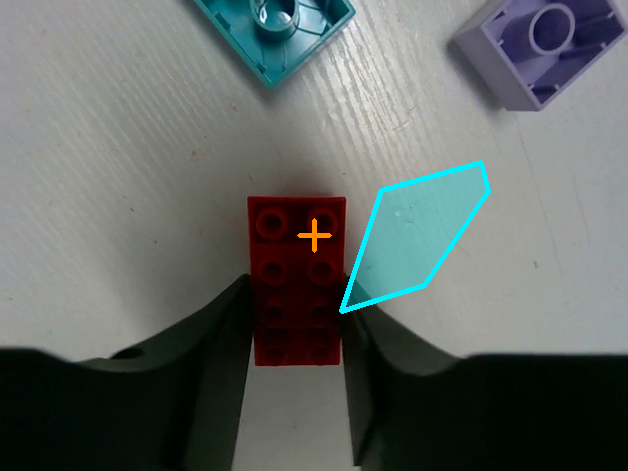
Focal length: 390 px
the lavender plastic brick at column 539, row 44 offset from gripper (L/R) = Right 2.9 in.
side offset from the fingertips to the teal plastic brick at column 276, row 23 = Left 0.2 in.
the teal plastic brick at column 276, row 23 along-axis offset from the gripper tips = 1.5 in.
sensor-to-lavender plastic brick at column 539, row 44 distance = 4.5 in.
